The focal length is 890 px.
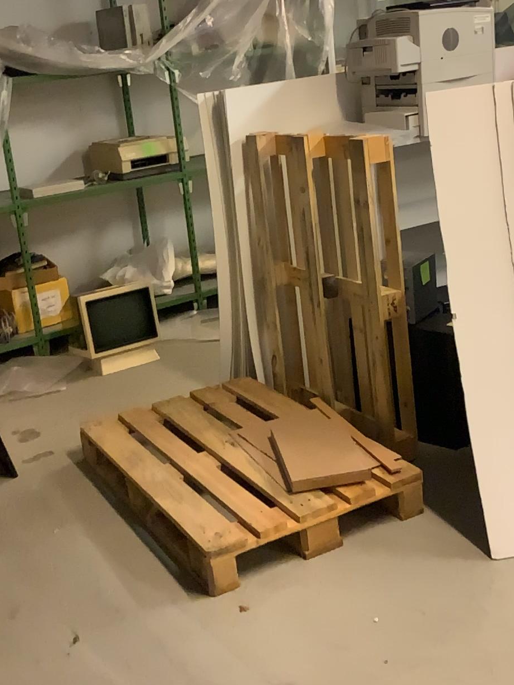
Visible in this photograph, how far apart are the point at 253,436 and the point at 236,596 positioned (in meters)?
0.81

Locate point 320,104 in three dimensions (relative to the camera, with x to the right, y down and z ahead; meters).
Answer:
(0.27, -1.03, 3.80)

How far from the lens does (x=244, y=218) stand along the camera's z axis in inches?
150

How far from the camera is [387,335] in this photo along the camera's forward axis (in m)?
3.26

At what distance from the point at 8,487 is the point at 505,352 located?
77.3 inches

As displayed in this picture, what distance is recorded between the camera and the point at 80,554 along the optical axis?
2.97 metres

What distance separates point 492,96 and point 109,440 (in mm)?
1869

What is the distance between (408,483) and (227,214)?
1473mm

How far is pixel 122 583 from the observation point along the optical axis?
2784 millimetres

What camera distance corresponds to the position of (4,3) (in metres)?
4.54

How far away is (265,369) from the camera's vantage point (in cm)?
406

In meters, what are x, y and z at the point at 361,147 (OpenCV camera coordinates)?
(0.36, -0.67, 3.02)

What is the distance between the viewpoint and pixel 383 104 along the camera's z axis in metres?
3.72

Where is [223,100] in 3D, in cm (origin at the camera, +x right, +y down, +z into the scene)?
(-14, -102, 369)

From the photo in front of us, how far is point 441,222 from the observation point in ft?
8.78

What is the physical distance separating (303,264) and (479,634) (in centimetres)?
166

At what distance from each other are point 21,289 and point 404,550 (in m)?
2.80

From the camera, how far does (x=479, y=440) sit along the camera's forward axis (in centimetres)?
272
